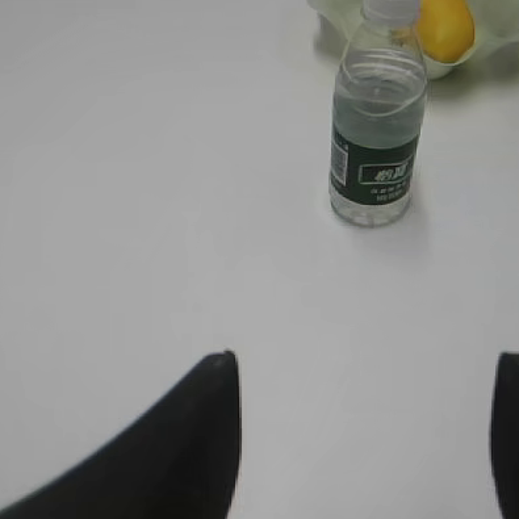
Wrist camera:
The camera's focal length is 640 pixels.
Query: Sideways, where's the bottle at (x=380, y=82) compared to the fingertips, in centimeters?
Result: Close to 1.3 cm right.
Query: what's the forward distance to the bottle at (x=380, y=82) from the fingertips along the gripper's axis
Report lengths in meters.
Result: 0.283 m along the approach axis.
